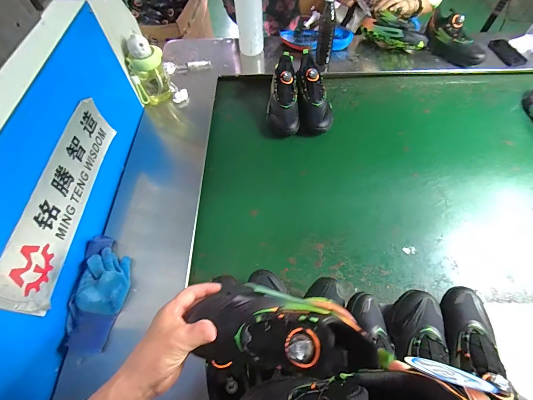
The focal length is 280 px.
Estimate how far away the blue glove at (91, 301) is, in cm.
62.2
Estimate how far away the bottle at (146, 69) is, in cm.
89.4
